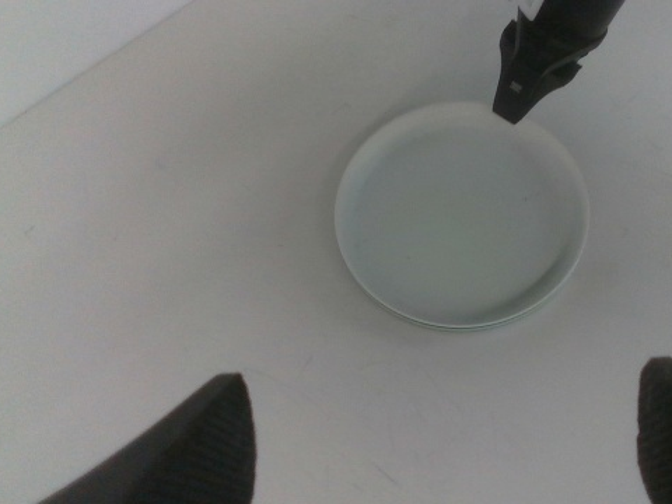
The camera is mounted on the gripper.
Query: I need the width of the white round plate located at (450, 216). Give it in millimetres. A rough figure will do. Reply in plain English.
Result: Roughly 197 mm.
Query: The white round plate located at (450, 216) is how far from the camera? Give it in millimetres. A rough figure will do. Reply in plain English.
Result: Its depth is about 507 mm.
